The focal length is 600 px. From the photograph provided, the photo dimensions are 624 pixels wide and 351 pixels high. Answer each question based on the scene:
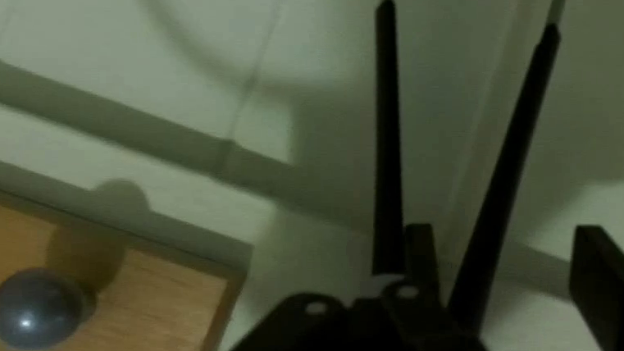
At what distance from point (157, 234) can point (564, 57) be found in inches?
6.31

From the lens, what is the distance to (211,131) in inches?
8.56

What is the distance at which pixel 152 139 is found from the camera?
0.22 metres

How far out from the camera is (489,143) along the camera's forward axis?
0.22 metres

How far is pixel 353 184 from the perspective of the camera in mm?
215

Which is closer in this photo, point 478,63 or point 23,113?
point 23,113

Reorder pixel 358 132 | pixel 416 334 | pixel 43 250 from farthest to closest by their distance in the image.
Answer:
pixel 358 132
pixel 43 250
pixel 416 334

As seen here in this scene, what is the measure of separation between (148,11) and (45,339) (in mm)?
123

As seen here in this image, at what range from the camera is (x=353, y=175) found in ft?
0.71

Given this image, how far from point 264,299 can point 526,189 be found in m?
0.10

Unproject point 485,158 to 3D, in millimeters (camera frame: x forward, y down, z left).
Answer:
(217, -6, -64)

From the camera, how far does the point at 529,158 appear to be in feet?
0.71

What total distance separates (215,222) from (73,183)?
0.141 ft

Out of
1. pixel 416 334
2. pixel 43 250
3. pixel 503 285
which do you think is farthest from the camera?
pixel 503 285

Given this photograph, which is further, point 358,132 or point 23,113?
point 358,132

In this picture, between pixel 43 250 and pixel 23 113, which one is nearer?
pixel 43 250

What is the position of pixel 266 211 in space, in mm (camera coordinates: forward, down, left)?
(191, 11, 14)

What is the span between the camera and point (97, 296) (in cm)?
17.2

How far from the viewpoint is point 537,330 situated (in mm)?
190

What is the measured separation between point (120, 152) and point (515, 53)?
144 millimetres

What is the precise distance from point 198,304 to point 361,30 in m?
0.12

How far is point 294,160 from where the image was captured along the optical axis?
0.22 metres

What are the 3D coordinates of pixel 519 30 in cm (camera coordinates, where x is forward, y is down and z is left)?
(22.4, -5.6, -7.9)
